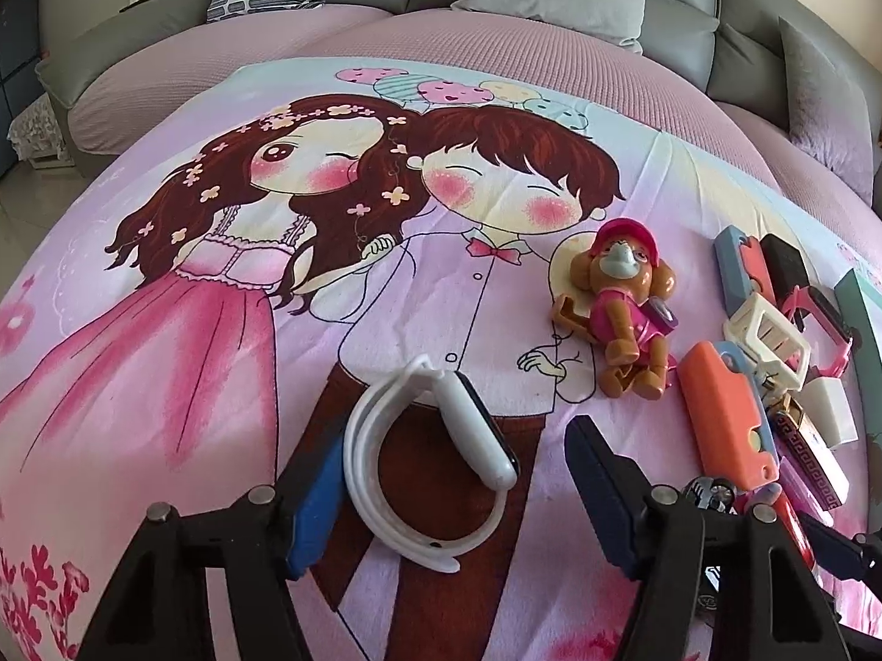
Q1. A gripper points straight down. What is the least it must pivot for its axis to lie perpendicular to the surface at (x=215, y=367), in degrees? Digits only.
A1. 0

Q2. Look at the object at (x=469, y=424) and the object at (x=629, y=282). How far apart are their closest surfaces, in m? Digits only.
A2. 0.05

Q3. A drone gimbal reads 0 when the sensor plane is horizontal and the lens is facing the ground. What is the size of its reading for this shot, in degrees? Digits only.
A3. 33

